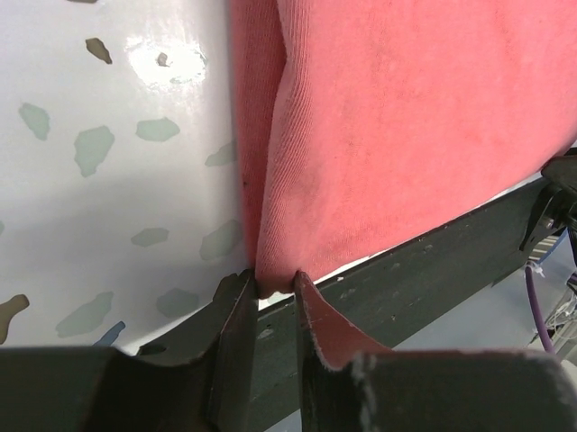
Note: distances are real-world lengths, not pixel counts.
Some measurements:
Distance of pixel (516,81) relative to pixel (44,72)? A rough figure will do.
205 mm
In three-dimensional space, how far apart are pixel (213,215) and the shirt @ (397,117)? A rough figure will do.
84 mm
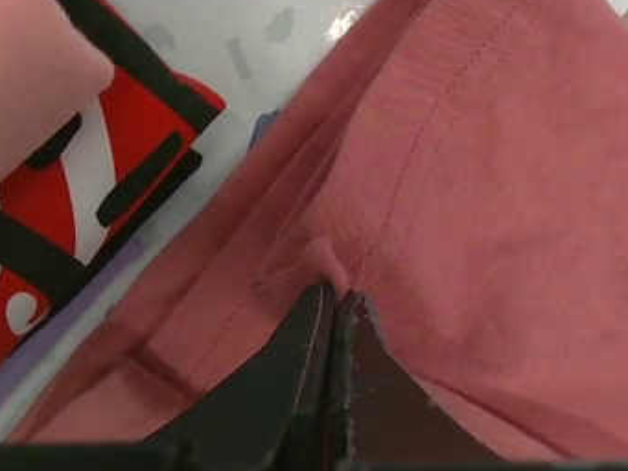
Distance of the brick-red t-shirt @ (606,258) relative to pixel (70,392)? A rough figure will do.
143 mm
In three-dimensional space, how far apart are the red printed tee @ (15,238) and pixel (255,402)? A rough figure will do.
59 mm
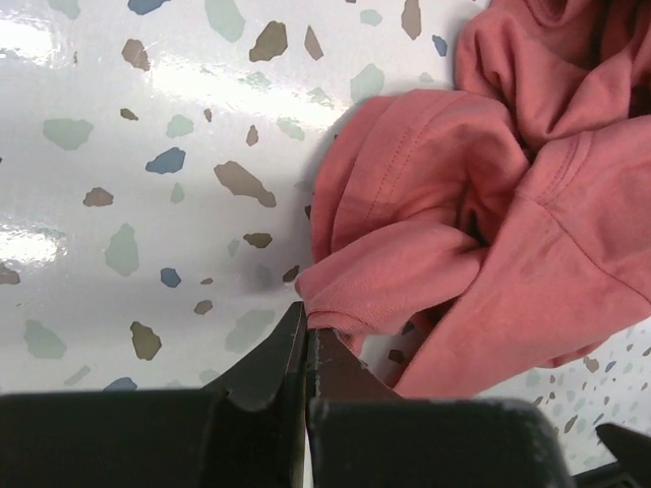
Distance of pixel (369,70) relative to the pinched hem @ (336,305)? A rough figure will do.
121 mm
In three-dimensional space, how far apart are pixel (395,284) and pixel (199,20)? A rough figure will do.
124 mm
